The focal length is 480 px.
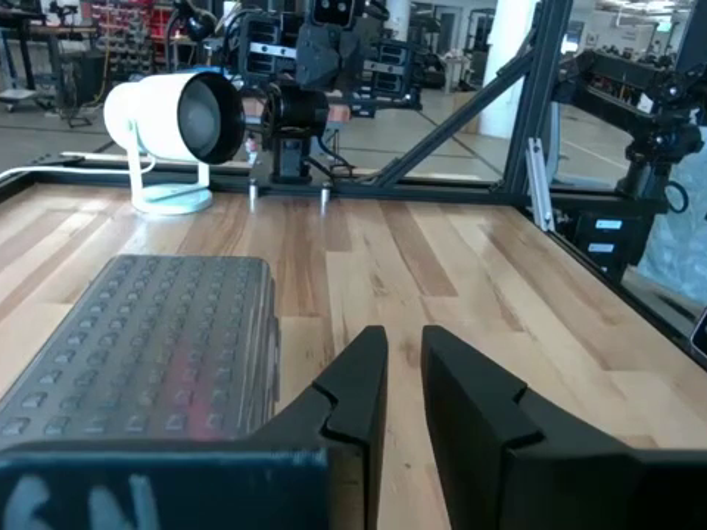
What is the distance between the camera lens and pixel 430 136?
727 millimetres

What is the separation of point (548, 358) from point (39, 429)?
1.171 feet

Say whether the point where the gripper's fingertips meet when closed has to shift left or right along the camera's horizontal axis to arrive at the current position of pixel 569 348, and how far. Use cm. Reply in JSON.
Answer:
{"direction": "right", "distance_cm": 17.8}

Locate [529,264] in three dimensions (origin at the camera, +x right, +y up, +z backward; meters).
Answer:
(0.215, 0.001, -0.576)

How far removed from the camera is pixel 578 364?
0.392 meters

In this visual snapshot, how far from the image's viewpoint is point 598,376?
37.9cm

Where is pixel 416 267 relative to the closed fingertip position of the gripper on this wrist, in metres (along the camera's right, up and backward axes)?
(0.058, 0.017, -0.434)

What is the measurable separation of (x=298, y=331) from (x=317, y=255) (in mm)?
160

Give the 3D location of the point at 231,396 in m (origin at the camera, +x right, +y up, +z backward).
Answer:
(-0.059, -0.064, -0.234)

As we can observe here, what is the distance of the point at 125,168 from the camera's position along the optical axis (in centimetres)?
74.7

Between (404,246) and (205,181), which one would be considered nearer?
(404,246)

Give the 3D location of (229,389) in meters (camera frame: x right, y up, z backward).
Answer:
(-0.062, -0.062, -0.239)

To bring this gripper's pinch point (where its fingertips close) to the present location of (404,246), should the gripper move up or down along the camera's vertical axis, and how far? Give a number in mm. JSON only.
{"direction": "up", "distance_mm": 43}

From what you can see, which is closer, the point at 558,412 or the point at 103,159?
the point at 558,412

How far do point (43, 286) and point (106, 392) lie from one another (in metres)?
0.273

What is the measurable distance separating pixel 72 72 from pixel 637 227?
474.4 centimetres

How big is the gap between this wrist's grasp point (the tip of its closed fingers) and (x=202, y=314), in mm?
218

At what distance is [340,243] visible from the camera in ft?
1.938

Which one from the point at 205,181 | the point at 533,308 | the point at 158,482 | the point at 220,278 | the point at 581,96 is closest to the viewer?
the point at 158,482

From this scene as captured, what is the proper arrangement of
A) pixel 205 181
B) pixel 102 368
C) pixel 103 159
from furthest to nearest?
pixel 103 159, pixel 205 181, pixel 102 368

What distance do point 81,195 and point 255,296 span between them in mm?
488

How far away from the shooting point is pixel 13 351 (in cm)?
36.0

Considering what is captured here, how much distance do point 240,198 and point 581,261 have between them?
19.05 inches

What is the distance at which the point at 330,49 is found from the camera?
1.635 ft

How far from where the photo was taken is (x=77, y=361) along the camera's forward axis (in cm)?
25.3

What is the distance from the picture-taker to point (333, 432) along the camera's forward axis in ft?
0.201

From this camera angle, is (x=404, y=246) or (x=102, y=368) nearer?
(x=102, y=368)
